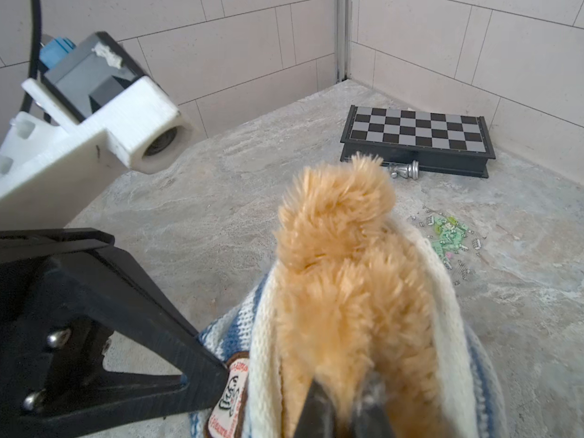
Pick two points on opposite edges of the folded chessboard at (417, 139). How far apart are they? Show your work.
Real span ≈ 25.0 cm
Opposite edges: (342, 131), (493, 148)
Span in the image = √((493 - 342)² + (148 - 131)²) = 152 px
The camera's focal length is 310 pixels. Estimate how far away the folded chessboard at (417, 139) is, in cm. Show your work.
Distance = focal length × real span / span in the image = 310 × 25.0 / 152 = 51.0 cm
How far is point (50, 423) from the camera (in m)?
0.112
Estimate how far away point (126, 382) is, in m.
0.136
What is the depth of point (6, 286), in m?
0.100
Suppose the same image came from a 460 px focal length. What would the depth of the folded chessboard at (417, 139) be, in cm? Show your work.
Distance = focal length × real span / span in the image = 460 × 25.0 / 152 = 75.7 cm
